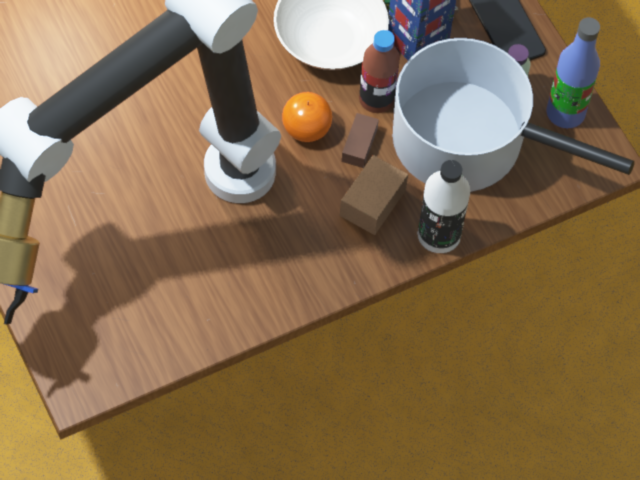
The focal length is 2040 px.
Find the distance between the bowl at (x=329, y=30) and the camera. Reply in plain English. Its depth is about 10.3 ft.
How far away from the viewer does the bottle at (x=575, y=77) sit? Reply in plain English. The depth is 9.7 ft.
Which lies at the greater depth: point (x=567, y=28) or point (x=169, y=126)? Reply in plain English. I'd go with point (x=567, y=28).
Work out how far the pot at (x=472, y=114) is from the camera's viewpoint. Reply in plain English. I'd say 10.1 ft.
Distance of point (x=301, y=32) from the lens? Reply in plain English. It's about 10.3 ft away.
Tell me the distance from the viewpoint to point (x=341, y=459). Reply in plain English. 11.8 ft.
